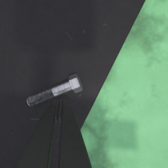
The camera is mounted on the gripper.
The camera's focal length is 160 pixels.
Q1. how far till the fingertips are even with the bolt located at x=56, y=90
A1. About 0.005 metres along the axis.

